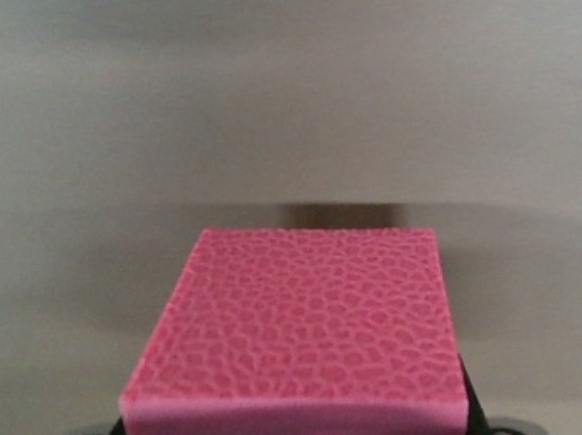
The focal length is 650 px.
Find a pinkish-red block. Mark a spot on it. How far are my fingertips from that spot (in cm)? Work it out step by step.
Where the fingertips would meet: at (312, 377), depth: about 16.4 cm
Pinkish-red block: at (293, 399), depth: about 10.9 cm
Ahead = object depth - fingertip depth = 10.9 - 16.4 = -5.5 cm
Right of the fingertips: about 0.0 cm
Down from the fingertips: about -1.6 cm
Total distance = sqrt(ahead^2 + right^2 + down^2) = sqrt((-5.5)^2 + 0.0^2 + (-1.6)^2) = 5.7 cm
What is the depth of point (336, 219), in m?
0.186
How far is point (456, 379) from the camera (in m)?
0.113
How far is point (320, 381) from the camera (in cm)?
11.3
